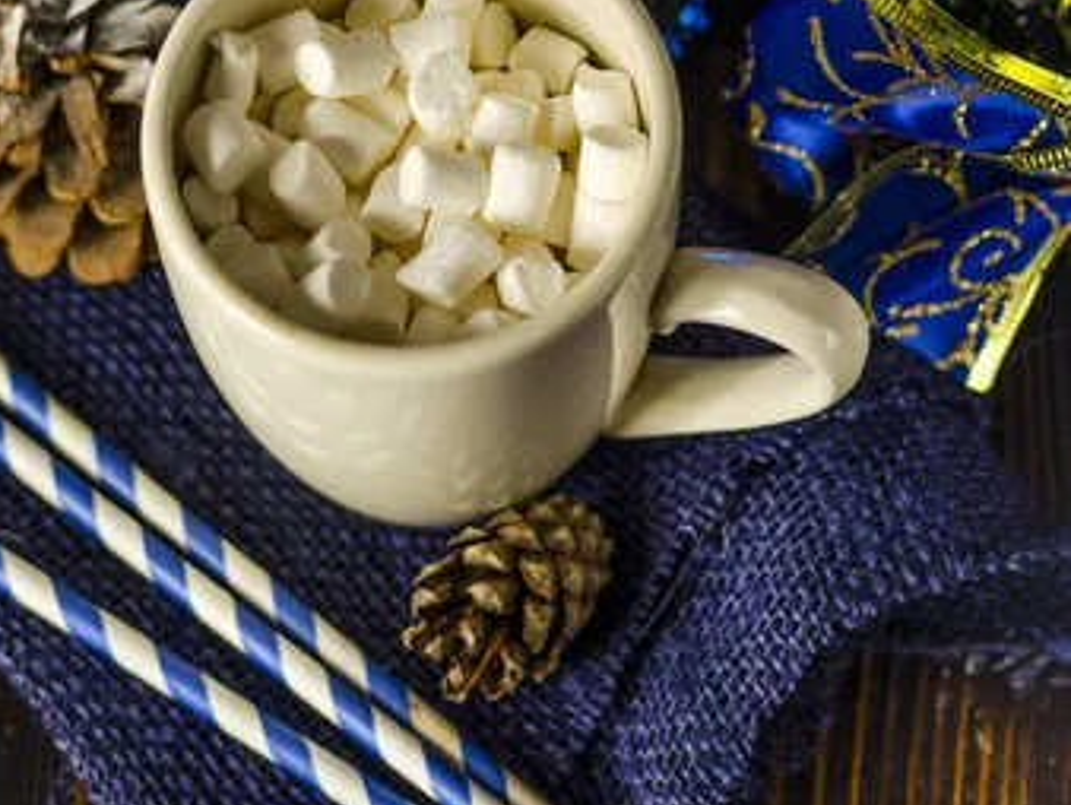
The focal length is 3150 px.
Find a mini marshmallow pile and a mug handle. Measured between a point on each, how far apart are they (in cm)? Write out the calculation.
Mini marshmallow pile: at (410, 163), depth ≈ 50.4 cm
Mug handle: at (749, 378), depth ≈ 51.2 cm
Offset in the image plane ≈ 6.5 cm
Depth offset = 51.2 − 50.4 = 0.8 cm
Straight-line distance = √(offset in the image plane² + depth offset²) = √(6.5² + 0.8²) = 6.5 cm
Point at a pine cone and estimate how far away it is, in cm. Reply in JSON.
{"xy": [55, 103], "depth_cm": 56.1}
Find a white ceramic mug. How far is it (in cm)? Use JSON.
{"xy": [543, 359], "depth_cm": 48.1}
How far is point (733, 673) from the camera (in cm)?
52.4
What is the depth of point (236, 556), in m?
0.538
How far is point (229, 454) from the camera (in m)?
0.559
